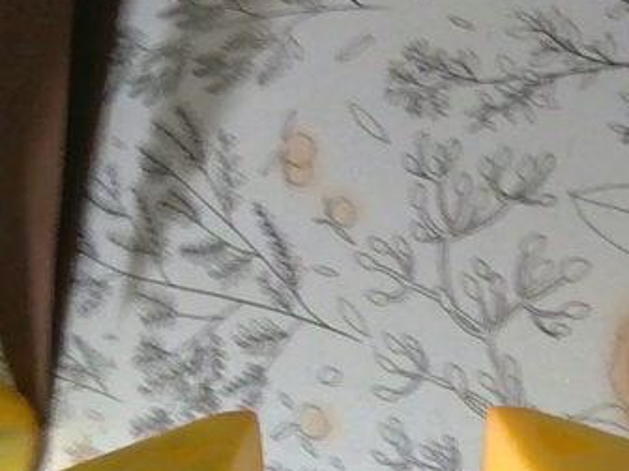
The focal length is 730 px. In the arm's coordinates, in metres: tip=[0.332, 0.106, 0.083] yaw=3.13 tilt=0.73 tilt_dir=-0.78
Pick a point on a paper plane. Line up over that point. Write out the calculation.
Paper plane: pixel (23, 113)
Where the gripper would land: (553, 346)
Offset right in the image ≈ -0.162 m
Offset up in the image ≈ 0.061 m
Image right, in the arm's axes = (cos(yaw), sin(yaw)) = (cos(3.13), sin(3.13)) = (-1.000, 0.012)
Image up, in the arm's axes = (-sin(yaw), cos(yaw)) = (-0.012, -1.000)
Move = offset right * image right + offset up * image up = -0.162 * (-1.000, 0.012) + 0.061 * (-0.012, -1.000) = (0.161, -0.063) m
Target = tip + move = (0.332, 0.106) + (0.161, -0.063) = (0.493, 0.043) m
Distance to move = sqrt(0.161^2 + (-0.063)^2) = 0.173 m
Already lined up (within 0.02 m)? 0.173 >= 0.02, so no
